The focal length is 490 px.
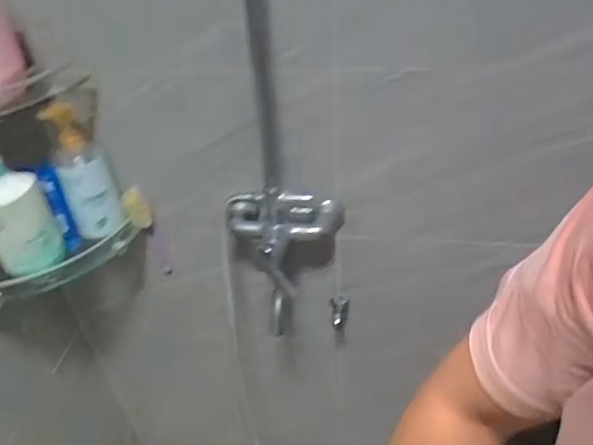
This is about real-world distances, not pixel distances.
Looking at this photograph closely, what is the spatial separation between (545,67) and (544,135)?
0.328 ft

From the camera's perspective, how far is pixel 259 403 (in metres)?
1.308

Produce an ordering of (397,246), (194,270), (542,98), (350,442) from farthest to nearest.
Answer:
(350,442) > (194,270) > (397,246) > (542,98)

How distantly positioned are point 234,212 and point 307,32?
0.372 metres

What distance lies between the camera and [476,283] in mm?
903

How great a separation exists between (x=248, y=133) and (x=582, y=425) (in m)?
0.585

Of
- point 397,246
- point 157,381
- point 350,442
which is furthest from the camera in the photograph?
point 350,442

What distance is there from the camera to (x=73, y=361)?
1201mm

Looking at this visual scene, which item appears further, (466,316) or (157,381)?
(157,381)

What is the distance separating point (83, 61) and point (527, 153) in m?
0.669

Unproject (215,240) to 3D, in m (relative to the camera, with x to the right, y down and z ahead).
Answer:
(-0.160, 0.035, 0.972)

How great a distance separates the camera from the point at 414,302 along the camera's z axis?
1021mm

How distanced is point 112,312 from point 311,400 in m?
0.559

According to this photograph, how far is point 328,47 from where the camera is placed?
61.3 cm

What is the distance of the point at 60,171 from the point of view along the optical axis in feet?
2.487

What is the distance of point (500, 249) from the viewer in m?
0.835

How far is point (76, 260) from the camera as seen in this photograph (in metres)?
0.799

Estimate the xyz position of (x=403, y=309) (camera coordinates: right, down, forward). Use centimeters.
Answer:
(22.7, 18.4, 104.2)

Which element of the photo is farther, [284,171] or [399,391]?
[399,391]

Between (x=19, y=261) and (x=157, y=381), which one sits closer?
(x=19, y=261)

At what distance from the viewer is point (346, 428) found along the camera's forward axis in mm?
1376

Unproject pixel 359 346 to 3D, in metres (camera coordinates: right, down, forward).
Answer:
(0.145, 0.288, 1.141)

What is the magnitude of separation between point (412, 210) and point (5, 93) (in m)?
0.620
